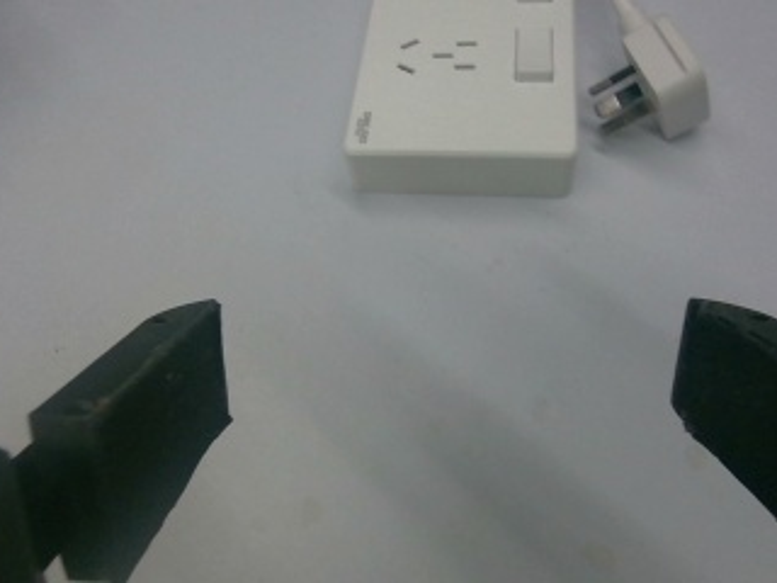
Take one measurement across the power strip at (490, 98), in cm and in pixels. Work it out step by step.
True size ~ 8.3 cm
Edge pixels: (355, 98), (574, 98)
Apparent size = 574 - 355 = 219 px
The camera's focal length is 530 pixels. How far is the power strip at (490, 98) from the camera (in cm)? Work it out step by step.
Depth = focal length * true size / apparent size = 530 * 8.3 / 219 = 20.1 cm
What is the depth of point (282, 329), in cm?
19.8
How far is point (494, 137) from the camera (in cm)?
19.1
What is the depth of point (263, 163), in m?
0.233
